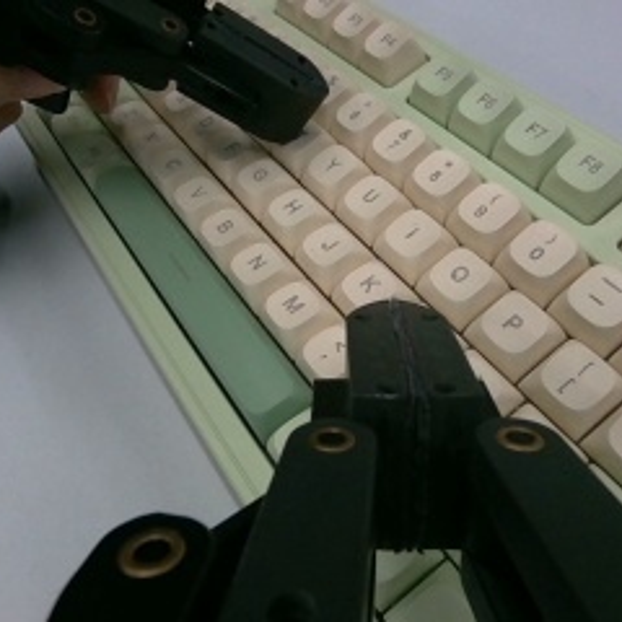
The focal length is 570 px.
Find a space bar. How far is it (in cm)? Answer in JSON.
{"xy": [268, 390], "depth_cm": 14.1}
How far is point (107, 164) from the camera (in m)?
0.20
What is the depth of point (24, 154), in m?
0.26
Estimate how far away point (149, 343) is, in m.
0.16
